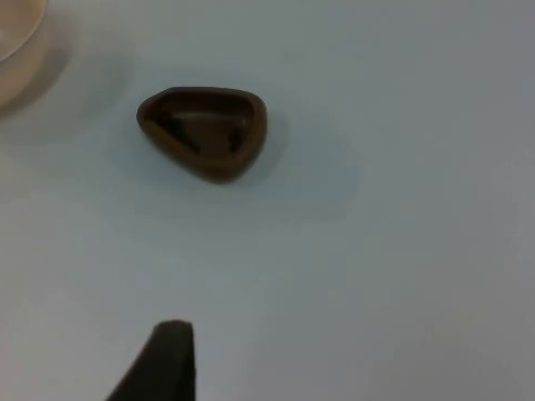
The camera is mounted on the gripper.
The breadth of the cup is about 8.9 cm.
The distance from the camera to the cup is 49.0 cm.
